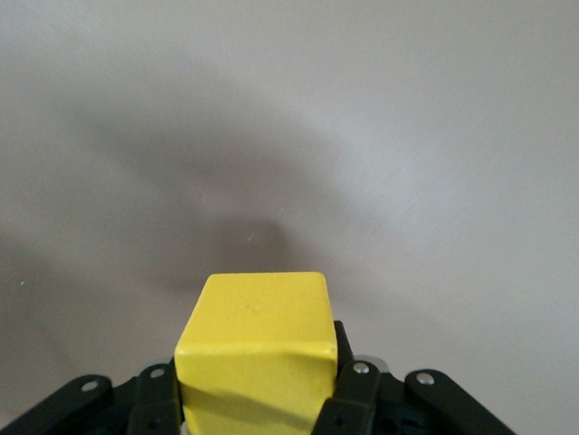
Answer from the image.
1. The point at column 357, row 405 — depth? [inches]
Approximately 3.7 in.
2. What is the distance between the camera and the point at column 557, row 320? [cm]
23.0 cm or so.
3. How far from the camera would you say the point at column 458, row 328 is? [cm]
About 23.3 cm from the camera.
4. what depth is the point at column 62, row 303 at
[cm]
23.9 cm from the camera.
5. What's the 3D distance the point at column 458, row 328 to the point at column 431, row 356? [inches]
My estimate is 1.0 in.
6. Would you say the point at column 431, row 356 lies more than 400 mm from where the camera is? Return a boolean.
False
